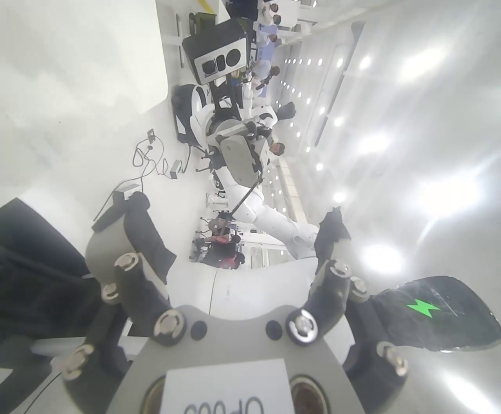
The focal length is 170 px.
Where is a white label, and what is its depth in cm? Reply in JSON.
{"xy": [256, 387], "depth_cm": 4.6}
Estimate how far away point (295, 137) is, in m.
7.32
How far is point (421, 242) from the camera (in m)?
3.46
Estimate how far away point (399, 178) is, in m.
3.83
